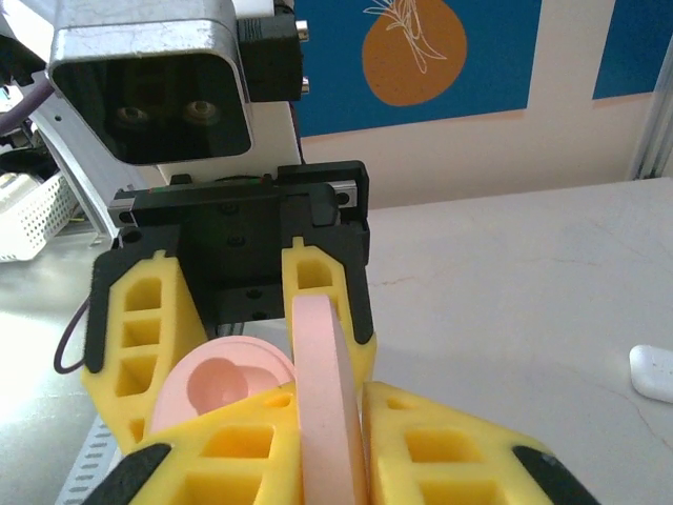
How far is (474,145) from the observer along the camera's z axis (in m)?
0.728

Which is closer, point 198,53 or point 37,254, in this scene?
point 198,53

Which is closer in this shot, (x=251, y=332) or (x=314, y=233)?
(x=314, y=233)

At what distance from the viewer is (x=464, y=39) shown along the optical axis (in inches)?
24.58

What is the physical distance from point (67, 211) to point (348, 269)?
0.854 metres

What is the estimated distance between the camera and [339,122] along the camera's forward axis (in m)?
0.696

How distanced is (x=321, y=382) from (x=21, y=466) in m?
0.523

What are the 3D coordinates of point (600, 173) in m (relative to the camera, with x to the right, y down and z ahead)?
(0.498, -0.148, 0.765)

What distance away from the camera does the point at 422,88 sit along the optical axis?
667mm

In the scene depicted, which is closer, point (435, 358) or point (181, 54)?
point (181, 54)

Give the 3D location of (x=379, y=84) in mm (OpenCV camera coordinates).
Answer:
(72, -269, 661)

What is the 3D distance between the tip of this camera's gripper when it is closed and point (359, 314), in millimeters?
30

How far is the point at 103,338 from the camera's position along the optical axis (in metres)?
0.114

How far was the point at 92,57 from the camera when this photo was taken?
0.085 meters

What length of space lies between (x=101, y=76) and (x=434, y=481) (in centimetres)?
10.0

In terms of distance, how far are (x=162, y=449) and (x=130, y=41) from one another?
8.0 cm

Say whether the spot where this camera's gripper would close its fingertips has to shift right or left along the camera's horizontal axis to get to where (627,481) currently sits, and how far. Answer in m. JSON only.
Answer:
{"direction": "right", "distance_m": 0.243}

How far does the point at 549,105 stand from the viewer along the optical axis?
0.688m

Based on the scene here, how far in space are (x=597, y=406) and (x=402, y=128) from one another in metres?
0.495

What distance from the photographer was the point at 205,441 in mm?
65

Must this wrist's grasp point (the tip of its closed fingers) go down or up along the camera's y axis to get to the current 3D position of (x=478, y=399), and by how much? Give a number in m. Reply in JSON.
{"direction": "down", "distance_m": 0.116}

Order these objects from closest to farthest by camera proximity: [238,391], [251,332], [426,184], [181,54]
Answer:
1. [181,54]
2. [238,391]
3. [251,332]
4. [426,184]

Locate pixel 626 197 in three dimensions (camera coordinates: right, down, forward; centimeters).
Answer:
(47.7, -9.0, 66.9)

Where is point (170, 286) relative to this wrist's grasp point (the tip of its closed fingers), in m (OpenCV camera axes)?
(-0.050, -0.024, 0.027)

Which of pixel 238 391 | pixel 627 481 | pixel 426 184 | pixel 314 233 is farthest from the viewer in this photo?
pixel 426 184

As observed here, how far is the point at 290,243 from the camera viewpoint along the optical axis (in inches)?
5.22

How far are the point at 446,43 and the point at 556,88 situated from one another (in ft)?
0.673
